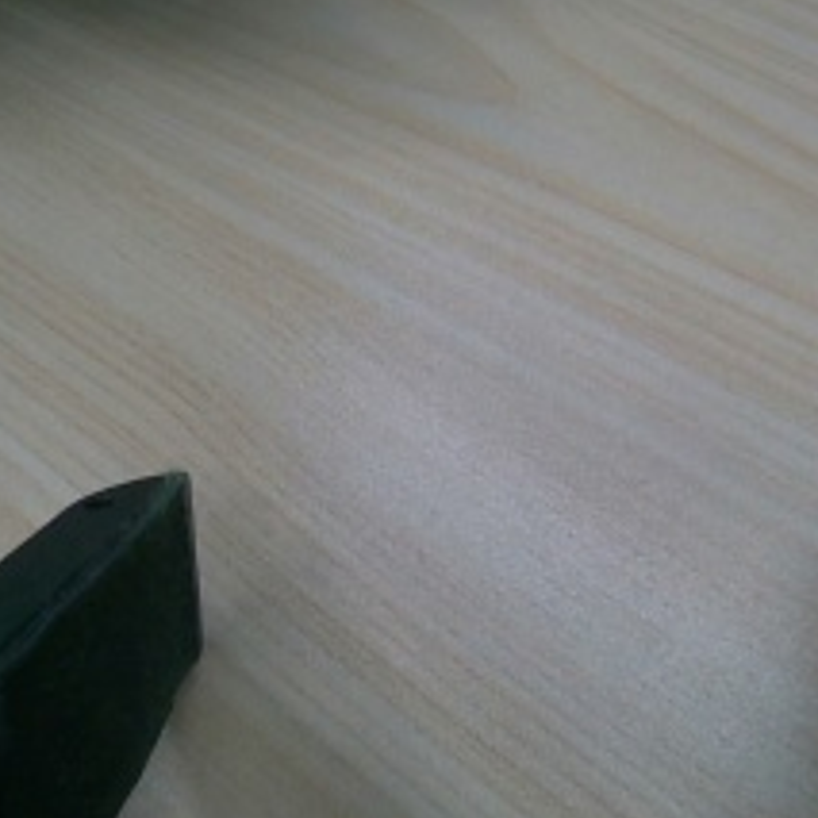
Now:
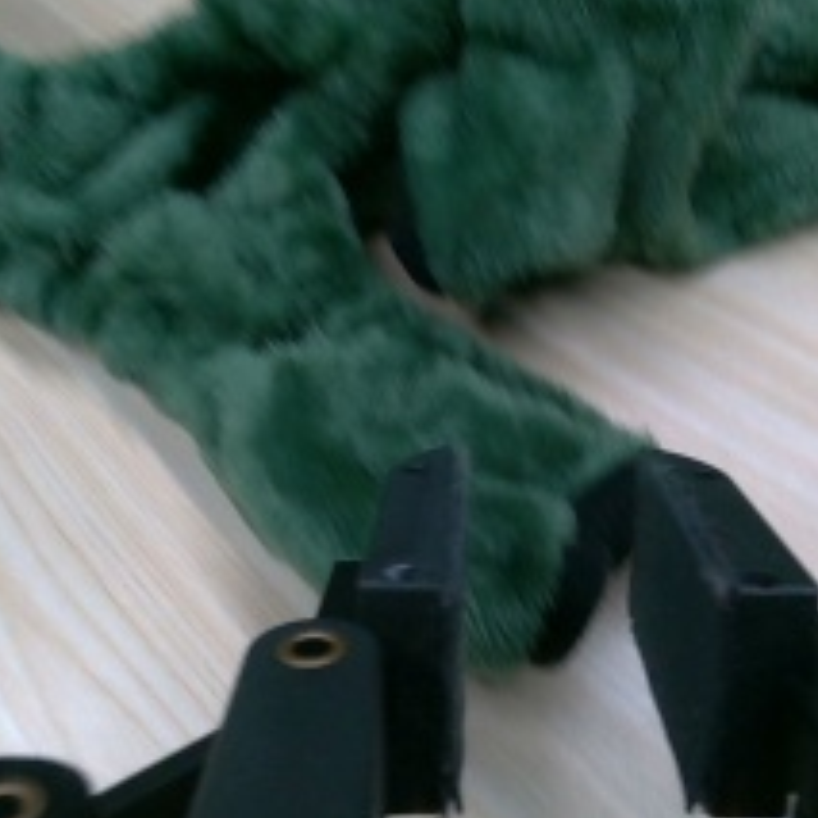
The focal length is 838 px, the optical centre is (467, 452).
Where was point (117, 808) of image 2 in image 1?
on the gripper
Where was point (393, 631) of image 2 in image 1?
on the gripper
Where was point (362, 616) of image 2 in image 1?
on the gripper
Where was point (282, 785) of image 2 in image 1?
on the gripper
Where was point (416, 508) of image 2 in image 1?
on the gripper
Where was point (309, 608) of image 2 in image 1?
out of view
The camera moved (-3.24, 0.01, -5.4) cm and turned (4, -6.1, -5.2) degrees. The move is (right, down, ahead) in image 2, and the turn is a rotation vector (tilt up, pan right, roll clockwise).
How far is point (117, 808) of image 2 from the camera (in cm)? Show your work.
In image 1: it moves with the camera, so can't triangulate
Depth by eye ≈ 6.1 cm
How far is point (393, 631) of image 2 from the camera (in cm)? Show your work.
In image 1: it moves with the camera, so can't triangulate
Depth by eye ≈ 7.1 cm
